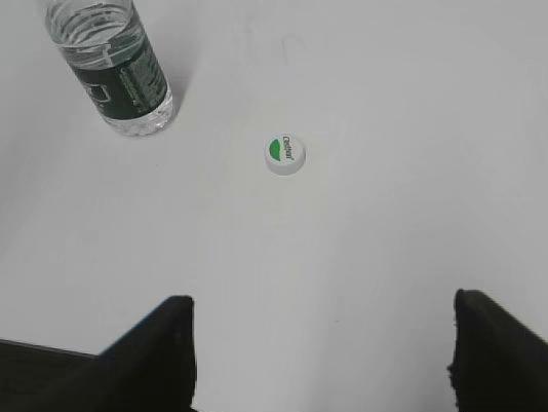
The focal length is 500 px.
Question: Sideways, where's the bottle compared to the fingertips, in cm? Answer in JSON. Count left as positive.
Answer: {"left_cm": 14.2}

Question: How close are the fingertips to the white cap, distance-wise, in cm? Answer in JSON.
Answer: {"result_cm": 27.7}

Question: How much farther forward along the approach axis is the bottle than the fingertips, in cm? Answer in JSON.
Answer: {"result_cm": 25.4}

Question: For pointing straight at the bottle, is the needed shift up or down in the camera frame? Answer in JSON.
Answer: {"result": "up"}

